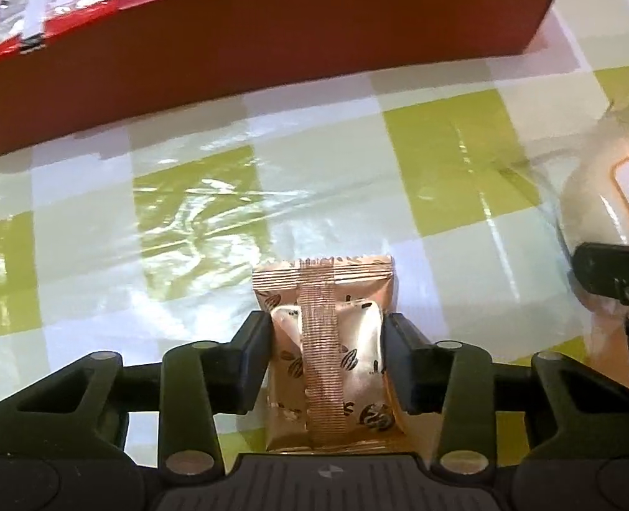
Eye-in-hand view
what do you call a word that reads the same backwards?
A palindrome
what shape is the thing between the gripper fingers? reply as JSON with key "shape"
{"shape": "rectangular"}
farther from camera: the box near column 237, row 46 or the spot near column 206, row 196?
I'd go with the spot near column 206, row 196.
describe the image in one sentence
A black two-finger gripper is positioned around a shiny copper-gold packet on a green and white checked cloth, with a reddish-brown box behind it and a clear-wrapped item at the right edge.
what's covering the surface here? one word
Tablecloth
